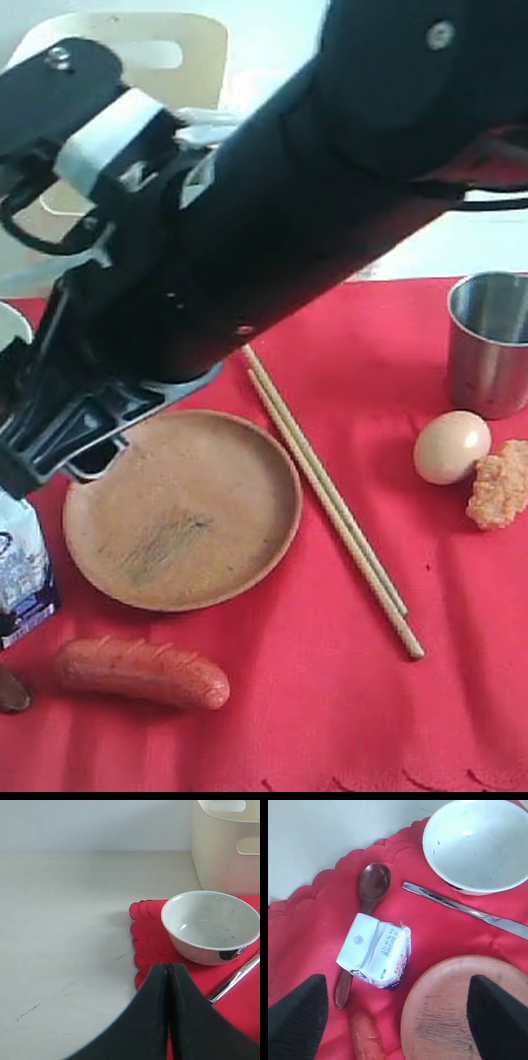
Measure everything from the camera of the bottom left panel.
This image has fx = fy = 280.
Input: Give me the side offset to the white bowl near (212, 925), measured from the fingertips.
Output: About 6.6 centimetres right, I think.
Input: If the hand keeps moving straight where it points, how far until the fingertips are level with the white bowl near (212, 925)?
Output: Looks like 27.0 centimetres.
